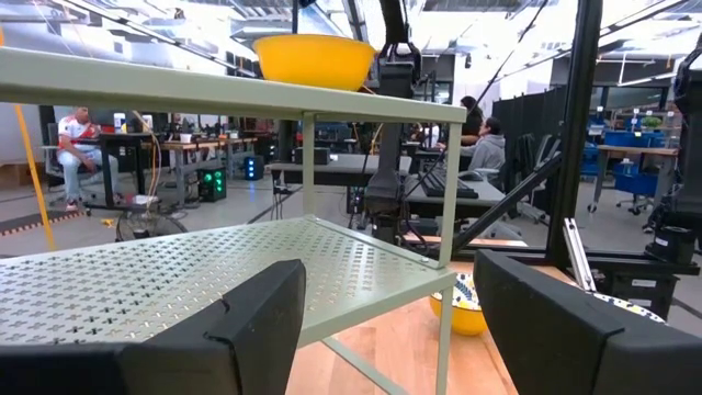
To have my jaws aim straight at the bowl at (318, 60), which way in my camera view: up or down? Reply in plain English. Judging by the wrist camera, the tool tip reaches alignment with the bowl at (318, 60) by moving up.
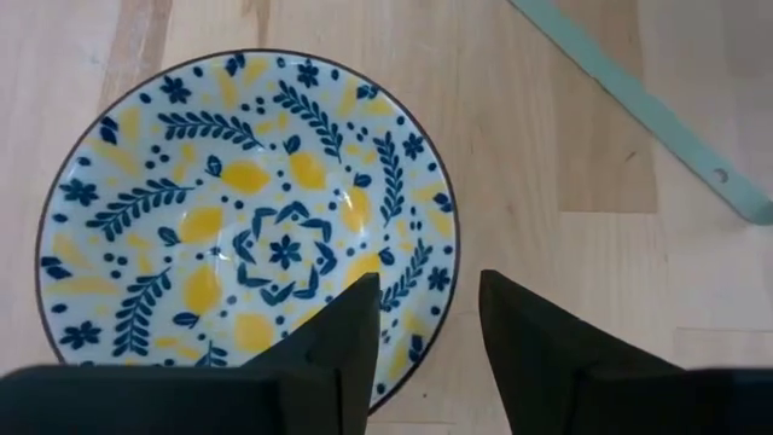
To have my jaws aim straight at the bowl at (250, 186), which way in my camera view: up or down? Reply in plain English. Judging by the wrist camera, the tool tip reaches alignment with the bowl at (250, 186) by moving up.
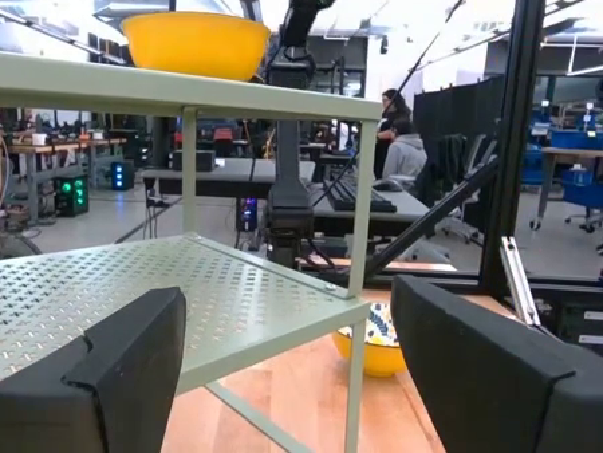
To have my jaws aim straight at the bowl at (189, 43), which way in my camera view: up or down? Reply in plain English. Judging by the wrist camera, the tool tip reaches alignment with the bowl at (189, 43) by moving up.
